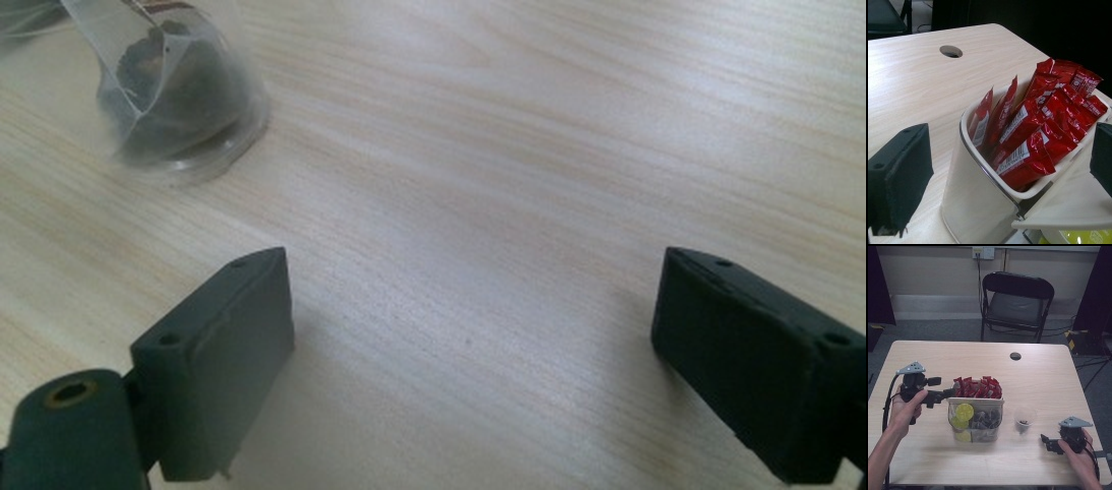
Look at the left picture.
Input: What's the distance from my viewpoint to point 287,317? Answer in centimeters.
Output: about 9.0 centimeters
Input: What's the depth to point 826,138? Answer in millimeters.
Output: about 135 millimeters
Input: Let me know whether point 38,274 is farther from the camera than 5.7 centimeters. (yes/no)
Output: yes
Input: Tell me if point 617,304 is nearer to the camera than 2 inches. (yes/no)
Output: no
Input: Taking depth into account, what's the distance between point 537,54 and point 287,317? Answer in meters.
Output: about 0.122 meters
